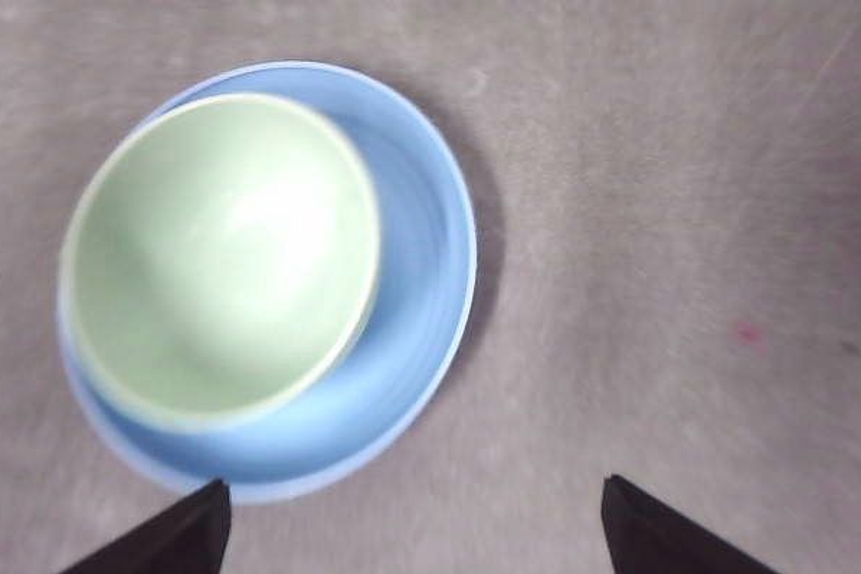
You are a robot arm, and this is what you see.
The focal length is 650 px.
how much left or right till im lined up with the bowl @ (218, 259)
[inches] 3.9 in left
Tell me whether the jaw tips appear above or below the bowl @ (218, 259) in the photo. Below
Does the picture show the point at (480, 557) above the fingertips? No
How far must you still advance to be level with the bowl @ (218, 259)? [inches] Roughly 8.3 in
